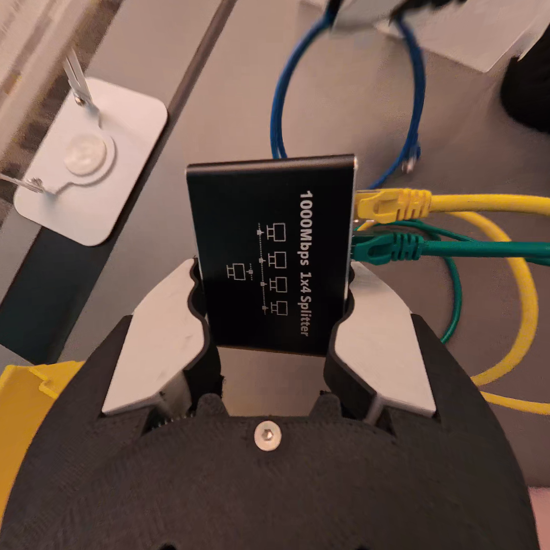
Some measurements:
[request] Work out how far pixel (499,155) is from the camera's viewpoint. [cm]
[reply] about 26.1cm
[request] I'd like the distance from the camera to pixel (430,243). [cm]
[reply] about 9.1cm
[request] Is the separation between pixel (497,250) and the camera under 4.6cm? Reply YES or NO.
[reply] NO
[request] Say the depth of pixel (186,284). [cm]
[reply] about 10.3cm
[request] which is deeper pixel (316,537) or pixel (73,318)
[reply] pixel (73,318)
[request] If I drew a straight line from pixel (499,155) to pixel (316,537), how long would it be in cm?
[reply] about 37.8cm
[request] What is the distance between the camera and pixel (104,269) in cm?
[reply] about 30.5cm
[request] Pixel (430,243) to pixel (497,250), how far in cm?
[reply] about 2.3cm
